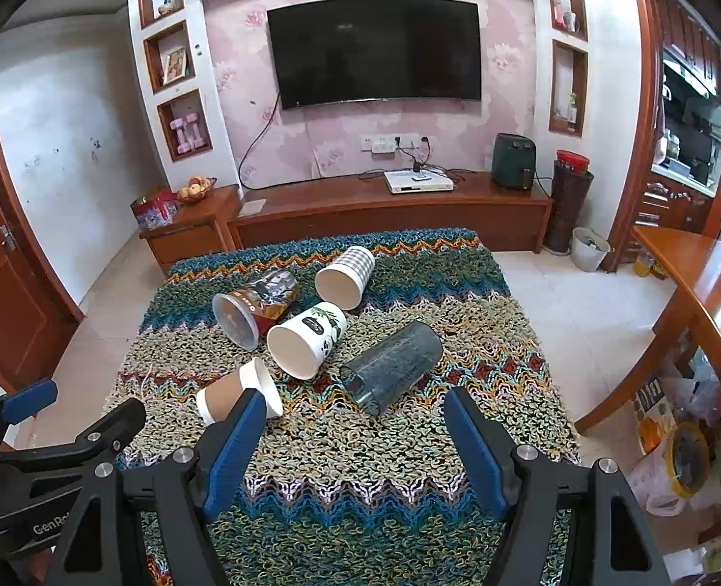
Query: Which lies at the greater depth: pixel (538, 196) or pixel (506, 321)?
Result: pixel (538, 196)
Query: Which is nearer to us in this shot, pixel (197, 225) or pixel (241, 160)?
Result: pixel (197, 225)
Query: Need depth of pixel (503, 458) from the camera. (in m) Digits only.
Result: 0.07
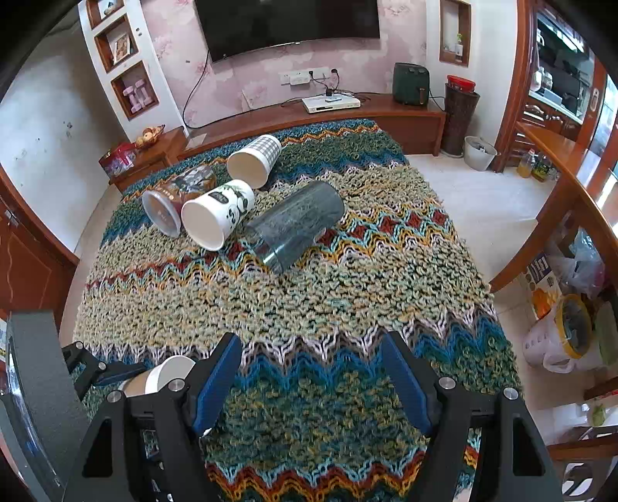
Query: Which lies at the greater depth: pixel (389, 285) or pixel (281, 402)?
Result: pixel (389, 285)
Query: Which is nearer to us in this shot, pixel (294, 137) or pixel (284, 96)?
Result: pixel (294, 137)
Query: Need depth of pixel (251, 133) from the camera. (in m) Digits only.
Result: 1.14
